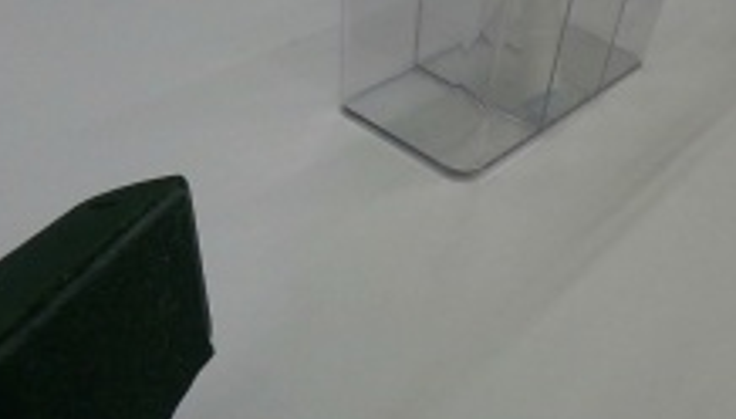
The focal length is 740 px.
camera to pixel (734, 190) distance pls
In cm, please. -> ~23.9cm
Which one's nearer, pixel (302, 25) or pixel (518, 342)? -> pixel (518, 342)
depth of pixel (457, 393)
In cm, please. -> ~17.4cm
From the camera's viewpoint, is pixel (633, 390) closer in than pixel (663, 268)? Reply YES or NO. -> YES
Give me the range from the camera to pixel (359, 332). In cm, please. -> ~18.9cm
